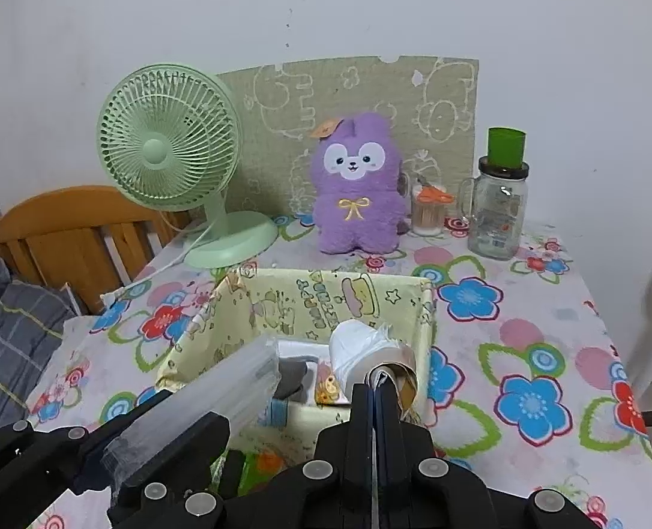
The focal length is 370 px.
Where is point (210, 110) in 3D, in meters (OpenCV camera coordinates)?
(-0.147, -0.194, 0.418)

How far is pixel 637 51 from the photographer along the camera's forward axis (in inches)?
14.56

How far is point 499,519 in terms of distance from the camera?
57 mm

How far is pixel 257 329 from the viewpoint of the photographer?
393 millimetres

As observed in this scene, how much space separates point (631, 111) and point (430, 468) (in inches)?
26.94

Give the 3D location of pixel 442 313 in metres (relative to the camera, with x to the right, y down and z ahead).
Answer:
(0.136, 0.057, 0.418)

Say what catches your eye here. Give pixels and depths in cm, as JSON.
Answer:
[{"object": "cardboard core", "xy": [364, 349], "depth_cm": 14.4}]

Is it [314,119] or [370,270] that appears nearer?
[370,270]

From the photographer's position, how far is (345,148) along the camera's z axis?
1.767ft

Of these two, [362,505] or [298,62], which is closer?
[362,505]

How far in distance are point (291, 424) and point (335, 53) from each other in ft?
1.772

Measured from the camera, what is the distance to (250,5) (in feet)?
1.646

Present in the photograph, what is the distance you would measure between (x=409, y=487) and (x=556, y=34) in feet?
2.091

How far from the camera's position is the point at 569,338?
1.153ft

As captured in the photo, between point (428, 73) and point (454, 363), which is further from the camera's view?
point (428, 73)

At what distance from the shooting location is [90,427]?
326mm

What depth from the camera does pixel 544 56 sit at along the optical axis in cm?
44.1

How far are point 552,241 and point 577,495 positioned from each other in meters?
0.435
